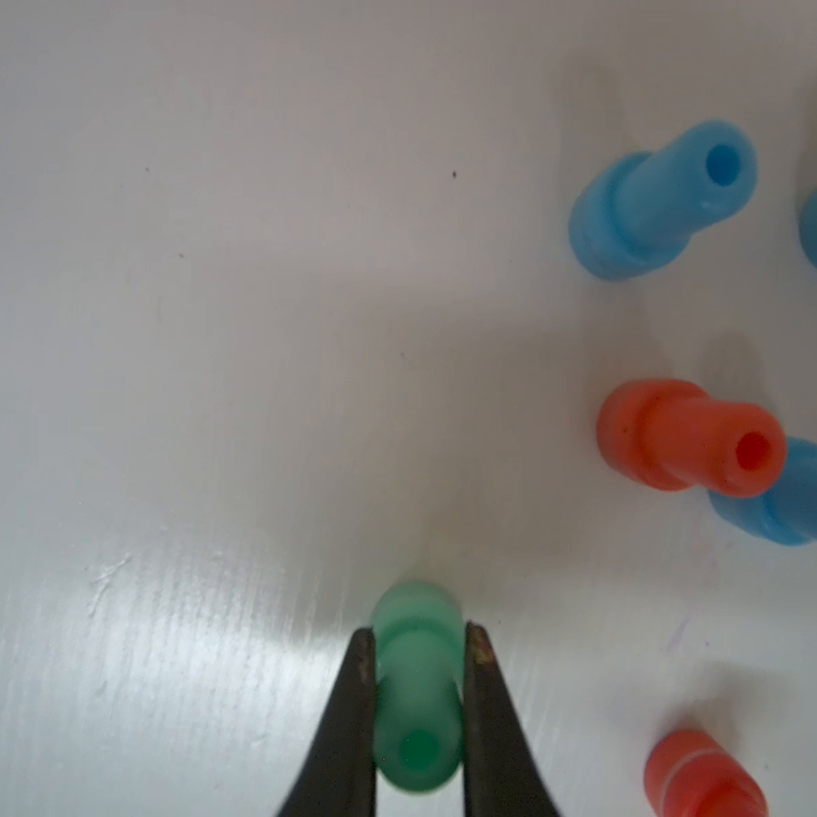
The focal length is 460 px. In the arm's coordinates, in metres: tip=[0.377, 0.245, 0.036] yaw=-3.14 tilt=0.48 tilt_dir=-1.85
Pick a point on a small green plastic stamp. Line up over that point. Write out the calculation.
Small green plastic stamp: at (415, 617)
Where the gripper would land: (421, 661)
Error right in the image ~ 0.001 m
Error up in the image ~ 0.001 m
Image right, in the arm's axes = (cos(yaw), sin(yaw)) = (cos(-3.14), sin(-3.14)) = (-1.000, -0.002)
Image up, in the arm's axes = (-sin(yaw), cos(yaw)) = (0.002, -1.000)
Move = error right * image right + error up * image up = 0.001 * (-1.000, -0.002) + 0.001 * (0.002, -1.000) = (-0.001, -0.001) m
New position = tip + move = (0.377, 0.245) + (-0.001, -0.001) = (0.376, 0.244) m
Distance to move = sqrt((-0.001)**2 + (-0.001)**2) = 0.001 m
Lined up before the move (within 0.02 m)? 0.001 < 0.02, so yes
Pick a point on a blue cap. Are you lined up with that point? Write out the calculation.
Blue cap: at (674, 191)
Where the gripper would land: (421, 661)
Error right in the image ~ 0.051 m
Error up in the image ~ 0.092 m
Image right, in the arm's axes = (cos(yaw), sin(yaw)) = (cos(-3.14), sin(-3.14)) = (-1.000, -0.002)
Image up, in the arm's axes = (-sin(yaw), cos(yaw)) = (0.002, -1.000)
Move = error right * image right + error up * image up = 0.051 * (-1.000, -0.002) + 0.092 * (0.002, -1.000) = (-0.051, -0.092) m
New position = tip + move = (0.377, 0.245) + (-0.051, -0.092) = (0.326, 0.153) m
Distance to move = sqrt((-0.051)**2 + (-0.092)**2) = 0.105 m
Lined up (within 0.02 m)? 0.105 >= 0.02, so no
